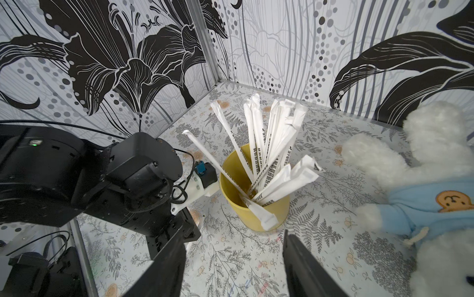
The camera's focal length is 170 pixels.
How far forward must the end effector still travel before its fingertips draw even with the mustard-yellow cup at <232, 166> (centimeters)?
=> 20.1
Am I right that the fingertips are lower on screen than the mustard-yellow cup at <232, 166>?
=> yes
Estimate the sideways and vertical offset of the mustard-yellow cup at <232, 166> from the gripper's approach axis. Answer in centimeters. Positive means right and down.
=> (-0.6, 7.9)
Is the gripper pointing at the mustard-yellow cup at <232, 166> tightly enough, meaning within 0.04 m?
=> no
